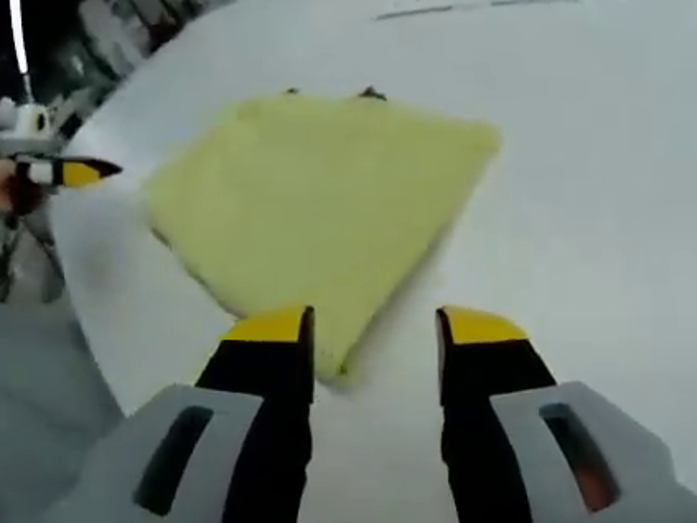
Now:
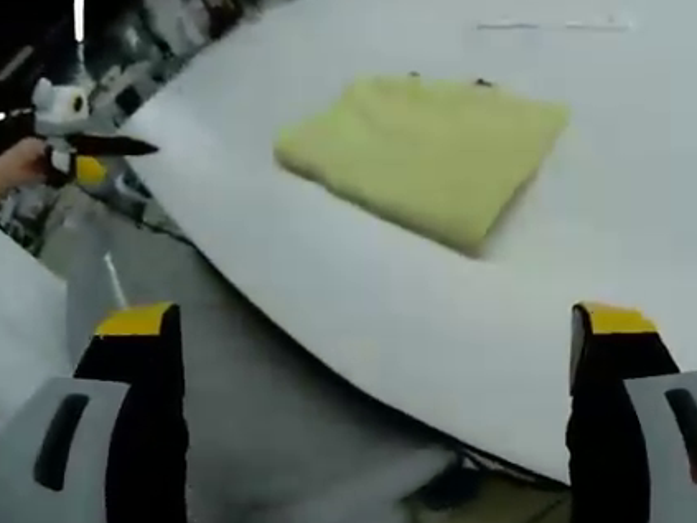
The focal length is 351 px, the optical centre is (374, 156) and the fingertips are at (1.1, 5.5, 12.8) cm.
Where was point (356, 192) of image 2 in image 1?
[198, 271]
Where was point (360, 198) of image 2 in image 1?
[204, 280]
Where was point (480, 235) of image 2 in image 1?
[349, 350]
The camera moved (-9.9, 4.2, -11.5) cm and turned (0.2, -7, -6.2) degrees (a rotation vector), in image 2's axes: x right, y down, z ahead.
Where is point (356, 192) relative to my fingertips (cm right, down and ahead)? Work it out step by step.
Same point in image 1: (198, 271)
Lens distortion: too large to triangulate
Depth ≈ 37.7 cm
Right of the camera = (x - centre x) · depth / focal length = (356 - 374) · 37.7 / 351 = -1.9 cm
Down from the camera = (y - centre y) · depth / focal length = (192 - 156) · 37.7 / 351 = 3.9 cm
From the fingertips = (right, down, depth) - fingertips = (-1.9, 3.9, 37.7) - (1.1, 5.5, 12.8) = (-3.0, -1.6, 24.9) cm
Between the fingers? no
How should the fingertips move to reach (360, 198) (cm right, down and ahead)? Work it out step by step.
Same point in image 1: (204, 280)
Lens distortion: too large to triangulate
Depth ≈ 37.2 cm
Right of the camera = (x - centre x) · depth / focal length = (360 - 374) · 37.2 / 351 = -1.5 cm
Down from the camera = (y - centre y) · depth / focal length = (198 - 156) · 37.2 / 351 = 4.5 cm
From the fingertips = (right, down, depth) - fingertips = (-1.5, 4.5, 37.2) - (1.1, 5.5, 12.8) = (-2.6, -1.0, 24.4) cm
Between the fingers? no
